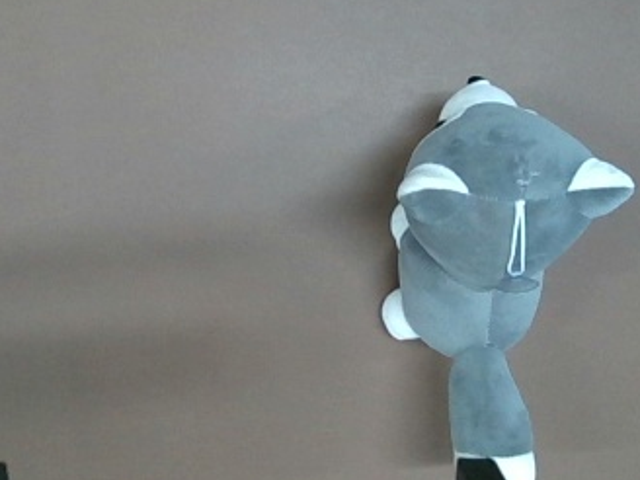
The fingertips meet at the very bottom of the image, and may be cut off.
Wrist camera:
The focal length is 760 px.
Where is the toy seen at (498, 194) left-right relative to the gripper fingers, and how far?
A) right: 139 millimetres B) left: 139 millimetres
A) right: 139 millimetres
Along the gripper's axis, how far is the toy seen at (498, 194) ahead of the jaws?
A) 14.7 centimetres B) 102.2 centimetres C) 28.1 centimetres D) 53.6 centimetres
C) 28.1 centimetres
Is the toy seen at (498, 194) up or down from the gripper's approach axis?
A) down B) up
B) up
